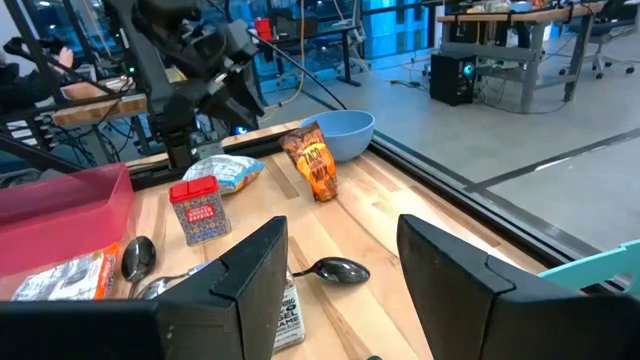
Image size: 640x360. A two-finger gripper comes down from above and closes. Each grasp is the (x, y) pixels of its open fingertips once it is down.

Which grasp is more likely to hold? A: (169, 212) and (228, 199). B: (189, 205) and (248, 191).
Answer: A

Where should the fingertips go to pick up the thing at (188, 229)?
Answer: [[169, 211], [228, 194]]

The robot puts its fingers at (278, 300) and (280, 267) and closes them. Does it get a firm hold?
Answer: No

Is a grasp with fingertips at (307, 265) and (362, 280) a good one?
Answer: No

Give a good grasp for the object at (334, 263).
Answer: [[320, 298], [344, 253]]

